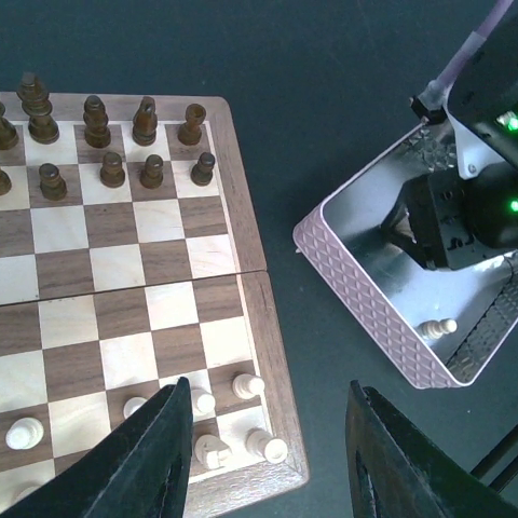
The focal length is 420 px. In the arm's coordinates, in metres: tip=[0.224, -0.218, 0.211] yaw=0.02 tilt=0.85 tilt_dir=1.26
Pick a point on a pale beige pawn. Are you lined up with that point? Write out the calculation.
Pale beige pawn: pixel (213, 452)
Spot straight below the gripper: (168, 410)
Error right in the picture ≈ 0.021 m
Error up in the picture ≈ -0.020 m
Picture right, in the arm's axes = (cos(yaw), sin(yaw)) = (cos(0.02), sin(0.02)) = (1.000, 0.020)
Picture up, in the arm's axes = (-sin(yaw), cos(yaw)) = (-0.020, 1.000)
Move = error right × picture right + error up × picture up = 0.021 × (1.000, 0.020) + (-0.020) × (-0.020, 1.000) = (0.021, -0.020) m
New position = tip + move = (0.224, -0.218) + (0.021, -0.020) = (0.245, -0.238) m
Length of the move = √(0.021² + (-0.020)²) = 0.029 m
Lined up (within 0.02 m)? 0.029 ≥ 0.02, so no
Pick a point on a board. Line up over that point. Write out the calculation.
Board: pixel (66, 308)
Spot straight below the gripper: (168, 410)
Error right in the picture ≈ -0.065 m
Error up in the picture ≈ 0.056 m
Picture right, in the arm's axes = (cos(yaw), sin(yaw)) = (cos(0.02), sin(0.02)) = (1.000, 0.020)
Picture up, in the arm's axes = (-sin(yaw), cos(yaw)) = (-0.020, 1.000)
Move = error right × picture right + error up × picture up = -0.065 × (1.000, 0.020) + 0.056 × (-0.020, 1.000) = (-0.066, 0.055) m
New position = tip + move = (0.224, -0.218) + (-0.066, 0.055) = (0.158, -0.163) m
Length of the move = √((-0.066)² + 0.055²) = 0.086 m
Lined up before moving (within 0.02 m)? 0.086 ≥ 0.02, so no
